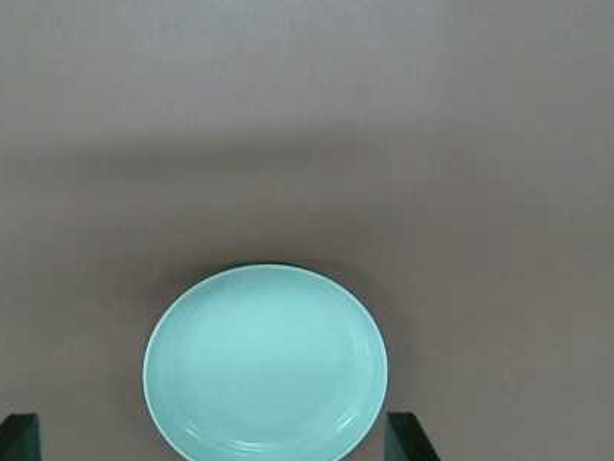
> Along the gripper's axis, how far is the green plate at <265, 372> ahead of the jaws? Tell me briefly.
Around 12.6 inches forward.
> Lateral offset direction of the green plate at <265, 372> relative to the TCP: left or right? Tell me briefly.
The green plate at <265, 372>? right.
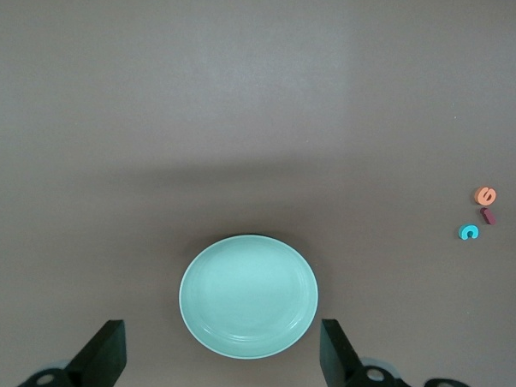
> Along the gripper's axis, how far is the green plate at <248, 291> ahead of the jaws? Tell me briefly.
Around 12.5 inches forward.
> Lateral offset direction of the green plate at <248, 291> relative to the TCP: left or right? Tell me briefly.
The green plate at <248, 291>? right.
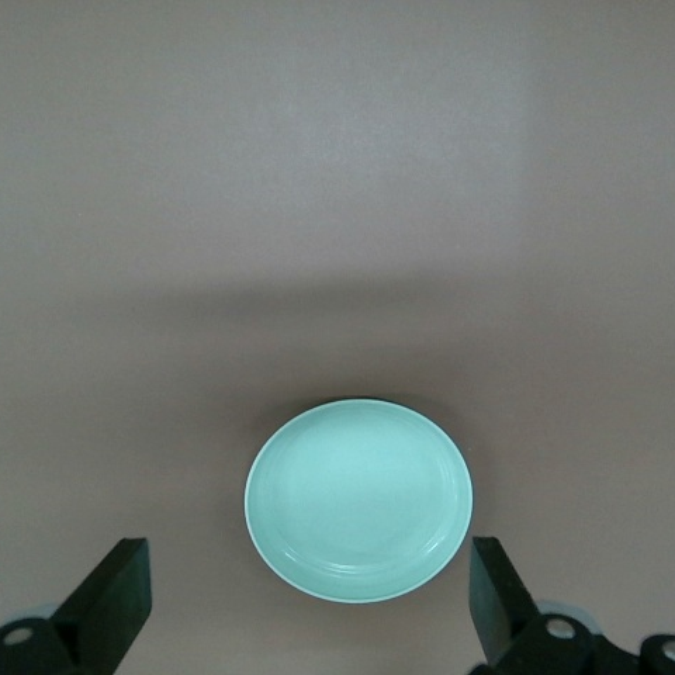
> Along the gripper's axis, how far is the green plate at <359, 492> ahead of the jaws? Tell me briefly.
Around 12.5 inches forward.
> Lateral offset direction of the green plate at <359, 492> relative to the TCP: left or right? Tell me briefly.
The green plate at <359, 492>? right.
